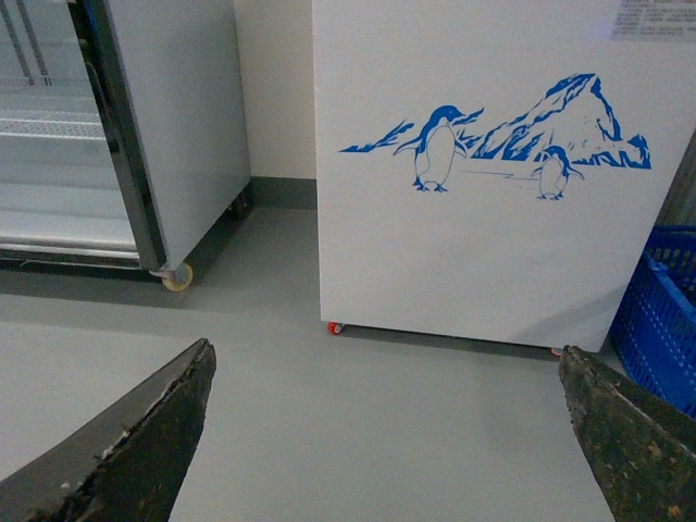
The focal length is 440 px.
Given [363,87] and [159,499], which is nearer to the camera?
[159,499]

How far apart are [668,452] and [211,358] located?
8.9 cm

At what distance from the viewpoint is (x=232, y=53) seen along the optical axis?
1.04m

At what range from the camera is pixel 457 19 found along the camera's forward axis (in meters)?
0.55

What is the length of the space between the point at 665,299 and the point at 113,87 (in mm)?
924

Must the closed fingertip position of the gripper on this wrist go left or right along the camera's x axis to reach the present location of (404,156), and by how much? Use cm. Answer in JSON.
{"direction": "right", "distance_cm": 7.4}

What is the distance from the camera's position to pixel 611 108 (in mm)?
556

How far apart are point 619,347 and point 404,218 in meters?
0.46

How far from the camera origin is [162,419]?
0.251 ft

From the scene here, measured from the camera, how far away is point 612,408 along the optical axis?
0.08 meters

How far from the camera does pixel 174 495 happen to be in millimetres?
84

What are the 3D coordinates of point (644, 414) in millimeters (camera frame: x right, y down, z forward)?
(51, 26, 74)

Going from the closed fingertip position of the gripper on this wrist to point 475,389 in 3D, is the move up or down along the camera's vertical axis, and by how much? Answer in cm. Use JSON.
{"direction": "down", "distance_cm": 19.8}

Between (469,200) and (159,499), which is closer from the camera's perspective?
(159,499)

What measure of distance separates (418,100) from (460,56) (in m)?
0.08

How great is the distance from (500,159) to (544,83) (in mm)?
109

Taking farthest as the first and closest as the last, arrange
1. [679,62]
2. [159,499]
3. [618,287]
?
1. [618,287]
2. [679,62]
3. [159,499]

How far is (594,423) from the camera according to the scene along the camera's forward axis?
0.09 metres

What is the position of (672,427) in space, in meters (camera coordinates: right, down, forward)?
(0.054, 0.027, 0.071)

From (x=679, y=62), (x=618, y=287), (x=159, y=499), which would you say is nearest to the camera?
(x=159, y=499)

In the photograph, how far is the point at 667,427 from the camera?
7.1 cm

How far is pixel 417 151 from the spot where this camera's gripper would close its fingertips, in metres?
0.57

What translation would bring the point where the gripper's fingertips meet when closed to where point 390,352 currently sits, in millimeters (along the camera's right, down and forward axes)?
(75, 145, 740)

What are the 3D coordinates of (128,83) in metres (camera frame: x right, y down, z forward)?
(-0.357, -0.300, 0.702)

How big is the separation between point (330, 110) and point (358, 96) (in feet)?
0.15

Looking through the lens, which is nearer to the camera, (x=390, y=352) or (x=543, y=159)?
(x=543, y=159)

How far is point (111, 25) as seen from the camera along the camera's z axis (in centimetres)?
65.2
